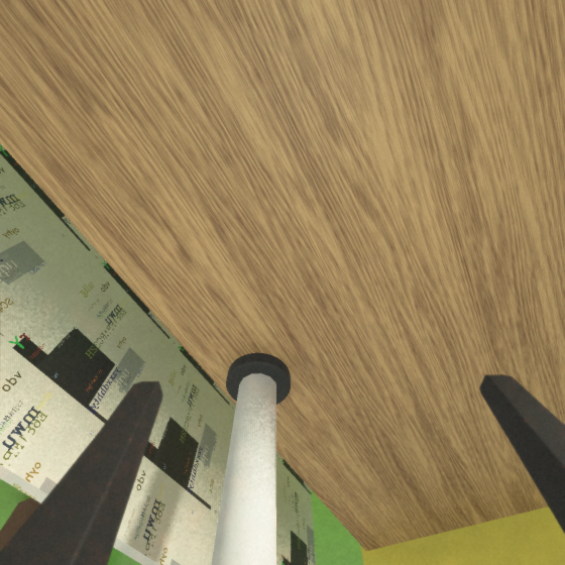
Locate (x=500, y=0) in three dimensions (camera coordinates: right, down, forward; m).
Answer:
(0.179, -0.230, 0.265)

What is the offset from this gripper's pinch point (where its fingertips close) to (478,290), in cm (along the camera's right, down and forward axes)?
(22.9, -1.8, 31.0)

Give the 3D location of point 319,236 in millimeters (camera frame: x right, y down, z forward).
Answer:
(41, -51, 364)

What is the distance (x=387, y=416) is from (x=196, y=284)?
14.05 inches

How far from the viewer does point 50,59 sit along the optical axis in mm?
285

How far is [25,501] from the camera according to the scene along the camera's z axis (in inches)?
73.65

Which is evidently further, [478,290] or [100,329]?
[100,329]

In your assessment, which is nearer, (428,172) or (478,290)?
(428,172)

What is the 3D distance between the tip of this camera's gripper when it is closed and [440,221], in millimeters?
328

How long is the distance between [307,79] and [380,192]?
0.129m

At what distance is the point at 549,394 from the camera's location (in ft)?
1.580

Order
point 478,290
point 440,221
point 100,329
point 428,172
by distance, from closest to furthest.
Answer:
point 428,172
point 440,221
point 478,290
point 100,329

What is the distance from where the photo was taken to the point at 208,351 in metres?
0.444

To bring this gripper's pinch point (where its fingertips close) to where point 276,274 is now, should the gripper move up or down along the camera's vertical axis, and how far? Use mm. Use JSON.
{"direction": "up", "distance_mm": 36}

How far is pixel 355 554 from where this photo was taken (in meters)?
2.198

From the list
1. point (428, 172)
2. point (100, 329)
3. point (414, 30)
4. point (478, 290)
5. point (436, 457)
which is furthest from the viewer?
point (436, 457)

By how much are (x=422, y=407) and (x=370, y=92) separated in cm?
43.5

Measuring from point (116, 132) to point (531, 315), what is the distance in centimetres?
52.2

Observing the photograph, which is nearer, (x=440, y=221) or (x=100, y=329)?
(x=440, y=221)

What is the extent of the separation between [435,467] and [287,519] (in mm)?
373

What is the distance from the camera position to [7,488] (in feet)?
6.037

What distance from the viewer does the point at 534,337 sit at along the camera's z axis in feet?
1.412

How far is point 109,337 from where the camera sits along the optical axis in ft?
1.662

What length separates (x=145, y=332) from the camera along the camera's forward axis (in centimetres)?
58.6

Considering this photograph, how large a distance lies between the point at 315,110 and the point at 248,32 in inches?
3.28

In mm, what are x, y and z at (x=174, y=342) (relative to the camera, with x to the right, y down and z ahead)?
(-216, 120, 646)

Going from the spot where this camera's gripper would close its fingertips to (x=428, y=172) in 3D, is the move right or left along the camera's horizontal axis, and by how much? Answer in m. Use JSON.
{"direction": "right", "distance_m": 0.138}
